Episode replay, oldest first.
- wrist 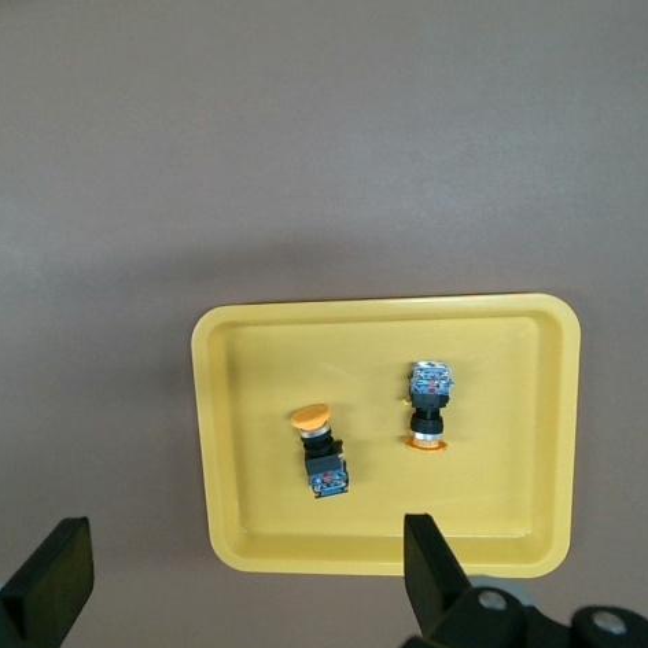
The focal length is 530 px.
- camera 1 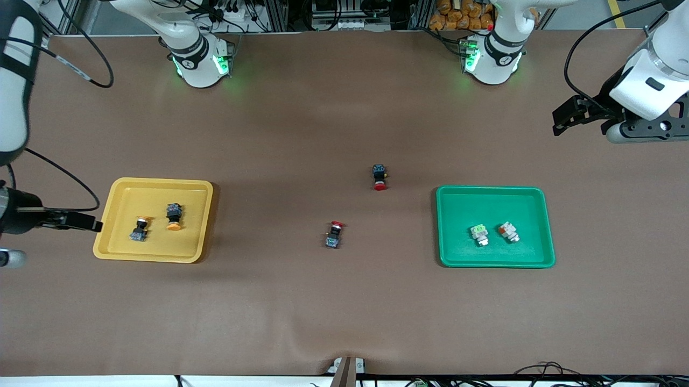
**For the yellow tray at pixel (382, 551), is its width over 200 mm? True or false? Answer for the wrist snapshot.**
true

